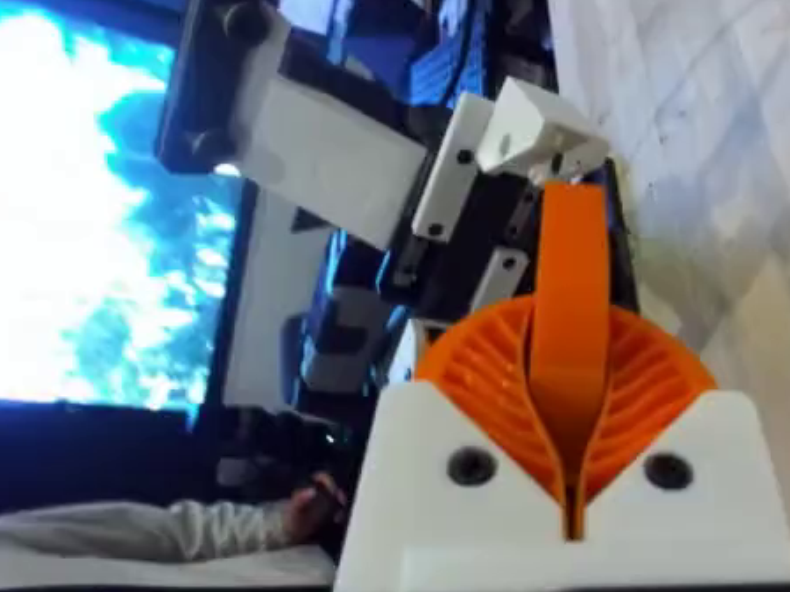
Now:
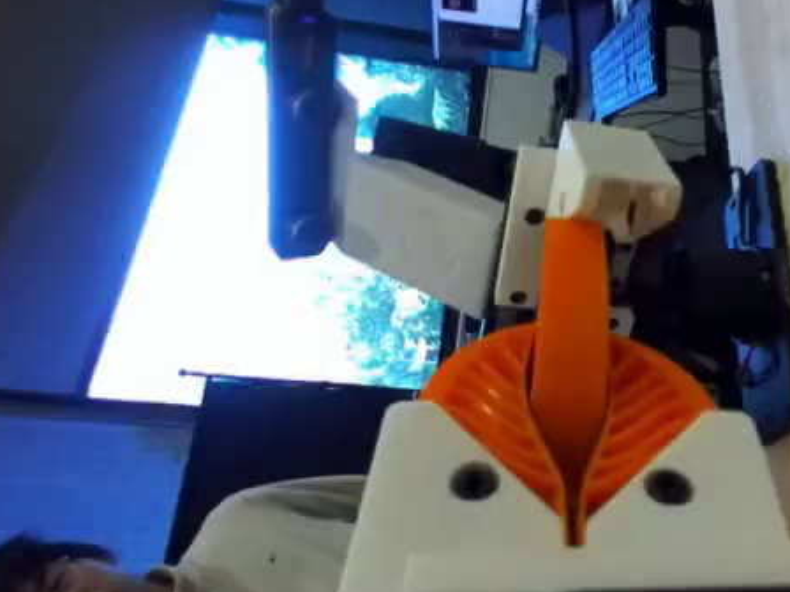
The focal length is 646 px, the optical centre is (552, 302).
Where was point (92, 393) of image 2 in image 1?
out of view
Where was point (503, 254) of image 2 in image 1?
[428, 188]
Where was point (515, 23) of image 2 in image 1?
[324, 29]
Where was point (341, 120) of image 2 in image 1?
[266, 38]
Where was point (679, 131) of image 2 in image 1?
hidden
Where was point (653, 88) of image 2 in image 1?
hidden
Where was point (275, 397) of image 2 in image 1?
out of view
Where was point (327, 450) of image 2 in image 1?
[58, 475]
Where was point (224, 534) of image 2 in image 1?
out of view
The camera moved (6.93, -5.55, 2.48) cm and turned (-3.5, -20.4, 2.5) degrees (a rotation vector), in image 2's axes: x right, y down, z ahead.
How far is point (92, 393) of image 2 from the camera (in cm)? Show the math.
Match in image 1: out of view, so can't triangulate
Depth ≈ 151.4 cm
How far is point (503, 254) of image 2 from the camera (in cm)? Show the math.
Match in image 1: (428, 188)
Lens distortion: small
Corrected for the turn = (428, 188) rotated by (3.5, 20.4, -2.5) degrees = (655, 148)
Parallax in x = 655 - 503 = 152 px
Pixels from centre = 655 - 552 = 103 px
Depth = (focal length · move right - pixels from centre · move ahead) / parallax = (646 · 6.93 - 103 · 2.48) / 152 = (4476.78 - 255.44) / 152 = 4221.34 / 152 = 27.8 cm
